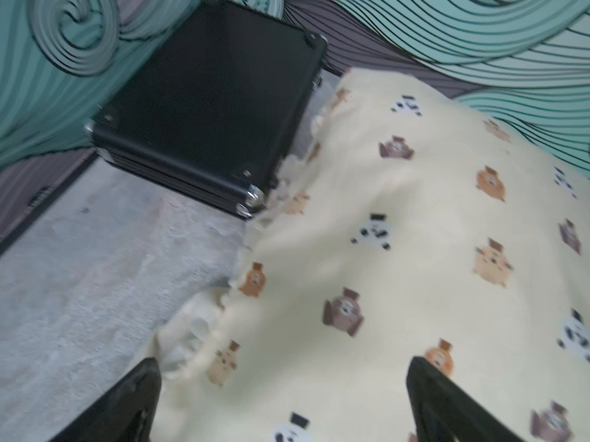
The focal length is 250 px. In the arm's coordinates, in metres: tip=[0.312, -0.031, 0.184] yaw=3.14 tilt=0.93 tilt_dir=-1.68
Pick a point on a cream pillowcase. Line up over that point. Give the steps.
Cream pillowcase: at (412, 267)
Going straight down, the gripper lands at: (266, 358)
Gap right in the picture: about 0.102 m
Gap up in the picture: about 0.055 m
Picture right, in the arm's axes = (cos(yaw), sin(yaw)) = (cos(3.14), sin(3.14)) = (-1.000, 0.002)
Picture up, in the arm's axes = (-sin(yaw), cos(yaw)) = (-0.002, -1.000)
Move = gap right * picture right + gap up * picture up = 0.102 * (-1.000, 0.002) + 0.055 * (-0.002, -1.000) = (-0.102, -0.055) m
New position = tip + move = (0.312, -0.031) + (-0.102, -0.055) = (0.210, -0.086) m
Length of the move = sqrt((-0.102)^2 + (-0.055)^2) = 0.116 m
Already lined up (within 0.02 m)? 0.116 >= 0.02, so no
